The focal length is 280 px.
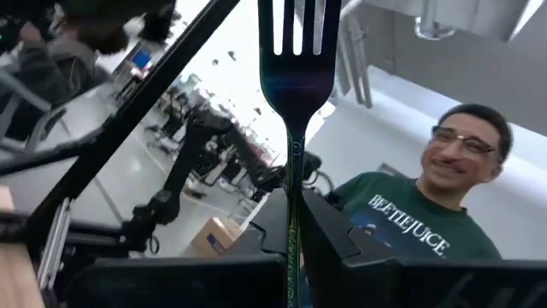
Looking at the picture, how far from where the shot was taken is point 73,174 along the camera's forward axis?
516 millimetres

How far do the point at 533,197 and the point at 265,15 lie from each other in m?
3.355

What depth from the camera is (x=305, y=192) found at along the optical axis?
10.0cm

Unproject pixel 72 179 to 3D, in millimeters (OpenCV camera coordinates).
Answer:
(-384, 44, 518)

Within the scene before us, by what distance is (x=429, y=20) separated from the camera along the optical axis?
172.7cm

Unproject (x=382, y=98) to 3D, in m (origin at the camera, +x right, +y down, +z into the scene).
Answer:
(1.302, -0.695, 3.349)

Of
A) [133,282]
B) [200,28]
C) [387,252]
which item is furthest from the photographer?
[200,28]

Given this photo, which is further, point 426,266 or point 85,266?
point 85,266

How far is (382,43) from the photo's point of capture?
288.2 centimetres

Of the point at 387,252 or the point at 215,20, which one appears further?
the point at 215,20

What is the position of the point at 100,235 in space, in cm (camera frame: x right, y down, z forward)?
(-41.9, 19.0, 65.7)

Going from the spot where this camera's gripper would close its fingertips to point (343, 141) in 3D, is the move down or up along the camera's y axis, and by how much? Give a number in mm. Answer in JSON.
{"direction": "up", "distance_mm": 198}

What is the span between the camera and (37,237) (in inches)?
20.52

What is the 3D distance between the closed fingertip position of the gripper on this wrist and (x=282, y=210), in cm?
2.6

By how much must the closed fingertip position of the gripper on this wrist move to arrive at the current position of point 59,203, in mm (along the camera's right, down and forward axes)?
(-422, 71, 413)

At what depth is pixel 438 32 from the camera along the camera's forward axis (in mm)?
1781

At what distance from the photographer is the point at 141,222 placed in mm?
711

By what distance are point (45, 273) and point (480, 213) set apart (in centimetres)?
319.7

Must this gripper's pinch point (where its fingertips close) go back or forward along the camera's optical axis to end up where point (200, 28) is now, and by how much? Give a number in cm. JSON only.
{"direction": "forward", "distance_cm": 40.0}

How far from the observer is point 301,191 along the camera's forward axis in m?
0.100

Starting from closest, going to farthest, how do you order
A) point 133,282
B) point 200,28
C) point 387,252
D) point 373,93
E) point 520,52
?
point 133,282
point 387,252
point 200,28
point 520,52
point 373,93

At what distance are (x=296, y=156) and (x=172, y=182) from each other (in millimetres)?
688

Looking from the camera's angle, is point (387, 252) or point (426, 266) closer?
point (426, 266)

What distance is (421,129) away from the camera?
3.086 metres

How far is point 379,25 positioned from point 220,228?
2.706 m

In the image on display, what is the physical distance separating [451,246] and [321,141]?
2976 millimetres

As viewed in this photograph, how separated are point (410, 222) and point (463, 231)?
10.8 centimetres
